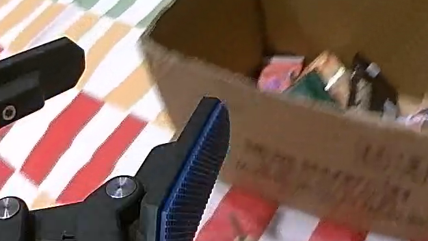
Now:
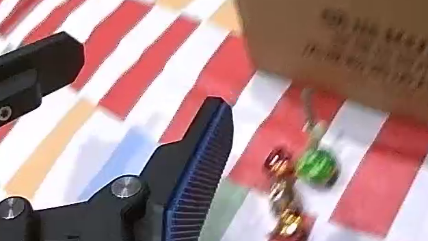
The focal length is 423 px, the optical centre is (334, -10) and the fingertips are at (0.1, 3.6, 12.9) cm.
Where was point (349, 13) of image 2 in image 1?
[268, 145]
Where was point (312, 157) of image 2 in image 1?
out of view
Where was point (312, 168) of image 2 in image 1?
out of view
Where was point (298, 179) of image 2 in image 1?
out of view
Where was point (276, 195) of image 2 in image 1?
out of view
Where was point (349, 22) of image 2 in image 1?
[270, 151]
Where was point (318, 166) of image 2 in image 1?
out of view
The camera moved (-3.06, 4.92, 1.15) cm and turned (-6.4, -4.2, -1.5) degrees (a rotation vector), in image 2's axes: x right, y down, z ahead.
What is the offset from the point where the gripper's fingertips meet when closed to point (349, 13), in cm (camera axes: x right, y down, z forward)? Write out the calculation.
Same point in image 1: (268, 145)
Lens distortion: too large to triangulate
Depth ≈ 22.7 cm
Right of the camera = (x - centre x) * depth / focal length = (349 - 334) * 22.7 / 423 = 0.8 cm
Down from the camera = (y - centre y) * depth / focal length = (13 - (-10)) * 22.7 / 423 = 1.2 cm
Offset = (right, down, depth) - fingertips = (0.8, 1.2, 22.7) - (0.1, 3.6, 12.9) = (0.7, -2.4, 9.8) cm
Would closing now pinch that exact spot? no
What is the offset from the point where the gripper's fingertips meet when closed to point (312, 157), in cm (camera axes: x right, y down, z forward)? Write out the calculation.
Same point in image 1: out of view, so can't triangulate
Depth ≈ 24.0 cm
Right of the camera ≈ -1.3 cm
Down from the camera ≈ 10.0 cm
Offset = (right, down, depth) - fingertips = (-1.3, 10.0, 24.0) - (0.1, 3.6, 12.9) = (-1.4, 6.4, 11.1) cm
Would closing now pinch that exact spot? no
